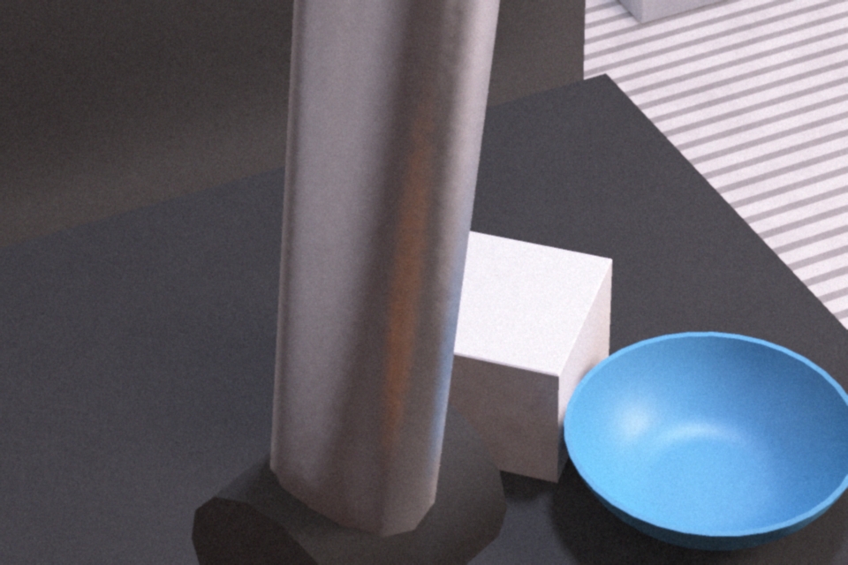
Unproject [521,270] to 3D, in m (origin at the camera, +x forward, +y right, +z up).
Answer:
(1.127, 0.048, 0.006)

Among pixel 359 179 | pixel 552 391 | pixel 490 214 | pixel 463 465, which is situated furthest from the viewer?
pixel 490 214

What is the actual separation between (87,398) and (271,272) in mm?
132

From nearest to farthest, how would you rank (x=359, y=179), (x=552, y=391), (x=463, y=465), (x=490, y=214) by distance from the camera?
(x=359, y=179) → (x=463, y=465) → (x=552, y=391) → (x=490, y=214)

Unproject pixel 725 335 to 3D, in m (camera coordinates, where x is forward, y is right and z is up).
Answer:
(1.132, 0.148, -0.026)

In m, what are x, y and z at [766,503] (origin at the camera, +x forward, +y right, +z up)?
(1.092, 0.162, -0.105)

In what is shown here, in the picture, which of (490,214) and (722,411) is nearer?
(722,411)

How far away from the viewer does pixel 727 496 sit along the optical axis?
1.097 metres

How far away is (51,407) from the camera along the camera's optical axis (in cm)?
116.3

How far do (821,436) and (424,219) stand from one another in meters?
0.401

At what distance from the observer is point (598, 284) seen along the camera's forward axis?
111.7cm

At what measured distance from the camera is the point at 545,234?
1.262 m

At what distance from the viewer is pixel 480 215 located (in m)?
1.276

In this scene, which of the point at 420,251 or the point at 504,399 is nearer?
the point at 420,251

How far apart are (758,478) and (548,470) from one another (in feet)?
0.331

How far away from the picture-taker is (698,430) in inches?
44.56

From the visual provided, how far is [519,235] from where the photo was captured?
126.2 centimetres

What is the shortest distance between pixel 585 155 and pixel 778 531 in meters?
0.345

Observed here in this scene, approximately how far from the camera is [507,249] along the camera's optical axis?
1.140m

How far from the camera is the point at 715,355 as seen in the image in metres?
1.135

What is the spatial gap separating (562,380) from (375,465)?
9.58 inches

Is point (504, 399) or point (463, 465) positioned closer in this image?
point (463, 465)

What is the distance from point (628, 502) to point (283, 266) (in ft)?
1.094
